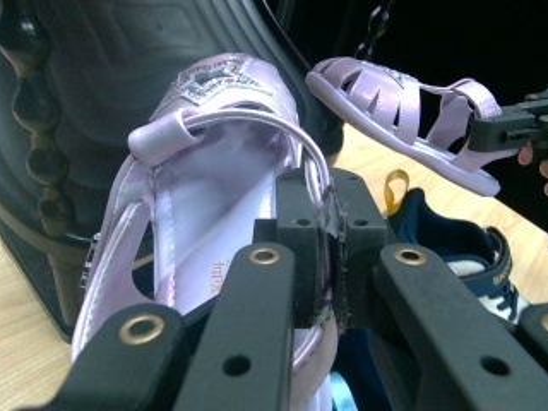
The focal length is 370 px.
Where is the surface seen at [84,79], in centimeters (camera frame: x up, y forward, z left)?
(8.0, 24.2, 12.0)

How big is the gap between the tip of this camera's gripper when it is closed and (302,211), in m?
0.015

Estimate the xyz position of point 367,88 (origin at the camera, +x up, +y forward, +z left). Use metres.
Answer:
(0.075, 0.236, -0.060)

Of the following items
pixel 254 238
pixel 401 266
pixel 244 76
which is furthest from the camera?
pixel 244 76

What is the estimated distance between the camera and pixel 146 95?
0.263m

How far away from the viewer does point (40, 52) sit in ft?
0.442

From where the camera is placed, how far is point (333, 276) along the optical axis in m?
0.093

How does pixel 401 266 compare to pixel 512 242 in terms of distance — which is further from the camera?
pixel 512 242

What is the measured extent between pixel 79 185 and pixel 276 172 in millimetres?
133

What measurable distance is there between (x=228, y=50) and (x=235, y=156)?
0.227 metres

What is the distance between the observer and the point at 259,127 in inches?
5.24

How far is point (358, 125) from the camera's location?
0.797 feet

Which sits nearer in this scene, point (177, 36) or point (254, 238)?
point (254, 238)

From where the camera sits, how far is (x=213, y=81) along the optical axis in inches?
5.45

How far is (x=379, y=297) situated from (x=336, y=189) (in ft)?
0.122

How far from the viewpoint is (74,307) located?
9.44 inches

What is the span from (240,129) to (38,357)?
22.3 centimetres

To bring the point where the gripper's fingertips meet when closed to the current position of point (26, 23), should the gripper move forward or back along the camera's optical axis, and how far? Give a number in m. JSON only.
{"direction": "forward", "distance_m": 0.021}

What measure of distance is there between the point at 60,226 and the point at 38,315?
11.7 centimetres

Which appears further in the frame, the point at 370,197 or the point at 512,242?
the point at 512,242

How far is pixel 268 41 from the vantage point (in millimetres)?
361

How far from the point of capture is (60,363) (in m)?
0.248

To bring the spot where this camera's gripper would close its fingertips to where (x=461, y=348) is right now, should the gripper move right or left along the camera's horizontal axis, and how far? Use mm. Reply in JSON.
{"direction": "right", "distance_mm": 17}

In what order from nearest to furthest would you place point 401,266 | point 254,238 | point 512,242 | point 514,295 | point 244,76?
1. point 401,266
2. point 254,238
3. point 244,76
4. point 514,295
5. point 512,242

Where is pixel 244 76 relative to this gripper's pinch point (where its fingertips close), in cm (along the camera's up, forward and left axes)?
(4.6, 4.0, 2.2)

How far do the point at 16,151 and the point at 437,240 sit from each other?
301 millimetres

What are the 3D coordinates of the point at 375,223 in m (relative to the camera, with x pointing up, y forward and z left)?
(-0.004, 0.086, -0.024)
